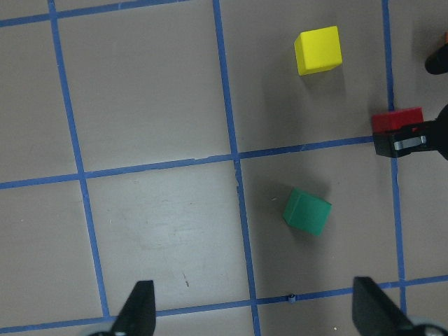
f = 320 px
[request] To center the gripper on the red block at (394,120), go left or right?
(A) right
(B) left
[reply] A
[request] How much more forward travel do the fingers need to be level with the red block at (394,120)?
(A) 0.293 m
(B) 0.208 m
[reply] A
